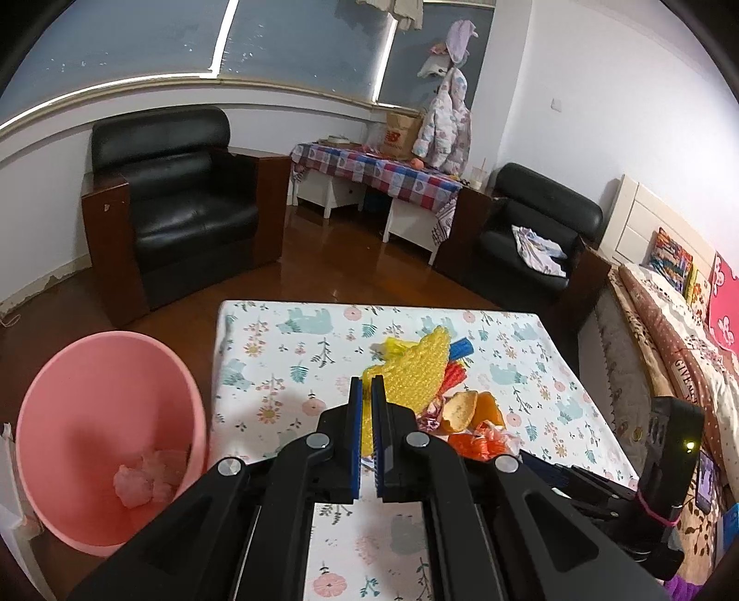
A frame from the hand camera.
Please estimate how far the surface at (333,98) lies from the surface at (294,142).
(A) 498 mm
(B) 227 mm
(A)
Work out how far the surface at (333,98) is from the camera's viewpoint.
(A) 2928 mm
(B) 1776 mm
(B)
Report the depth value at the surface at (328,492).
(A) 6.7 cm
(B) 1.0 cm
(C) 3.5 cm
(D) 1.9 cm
(A)
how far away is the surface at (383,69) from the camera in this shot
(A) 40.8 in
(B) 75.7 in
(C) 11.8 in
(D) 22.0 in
(B)
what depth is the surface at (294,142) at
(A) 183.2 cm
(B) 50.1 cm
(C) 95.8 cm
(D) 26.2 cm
(A)
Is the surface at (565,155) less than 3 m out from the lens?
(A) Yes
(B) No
(A)
